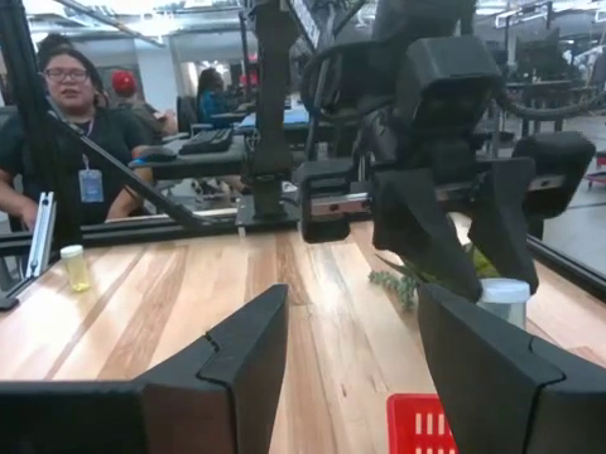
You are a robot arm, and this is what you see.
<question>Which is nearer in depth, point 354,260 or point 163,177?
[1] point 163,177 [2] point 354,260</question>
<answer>[2]</answer>
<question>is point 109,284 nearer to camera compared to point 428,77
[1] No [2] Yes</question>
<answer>[1]</answer>
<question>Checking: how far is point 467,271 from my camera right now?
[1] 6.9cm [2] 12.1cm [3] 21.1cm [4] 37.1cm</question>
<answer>[3]</answer>
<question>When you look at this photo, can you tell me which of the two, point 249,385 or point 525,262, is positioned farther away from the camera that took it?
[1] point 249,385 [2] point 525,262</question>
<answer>[2]</answer>
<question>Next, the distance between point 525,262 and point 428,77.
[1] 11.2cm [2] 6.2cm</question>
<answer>[1]</answer>
